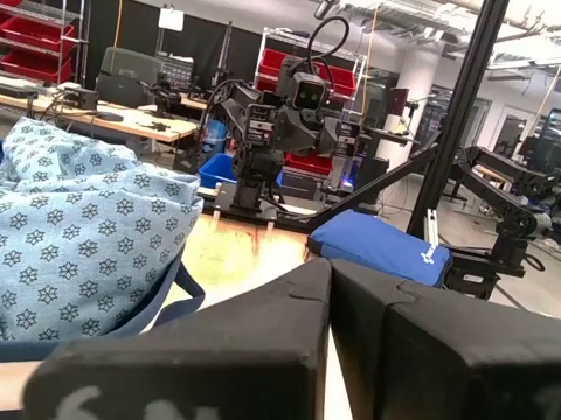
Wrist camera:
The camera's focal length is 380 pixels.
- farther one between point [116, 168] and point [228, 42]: Point [228, 42].
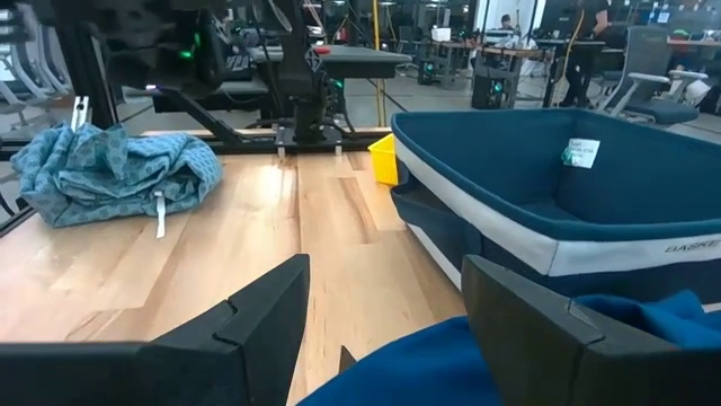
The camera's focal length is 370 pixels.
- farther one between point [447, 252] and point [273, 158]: Point [273, 158].
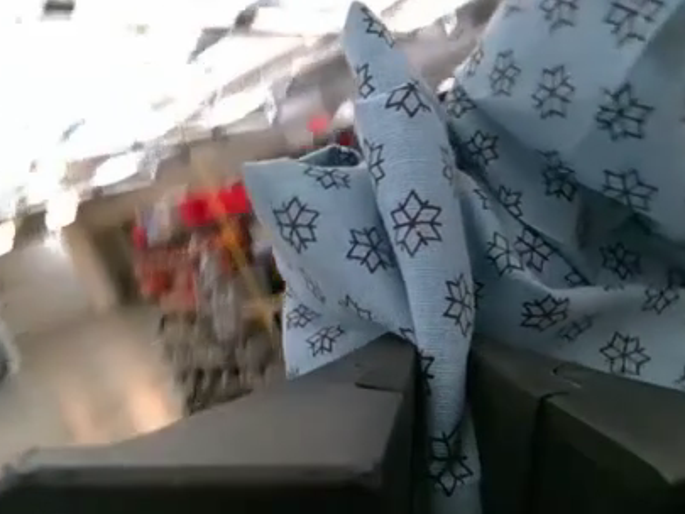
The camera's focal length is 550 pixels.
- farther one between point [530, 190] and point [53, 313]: Point [53, 313].
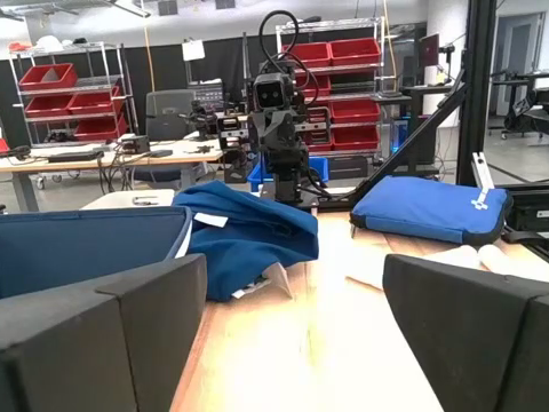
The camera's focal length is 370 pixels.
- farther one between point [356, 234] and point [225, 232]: Point [356, 234].
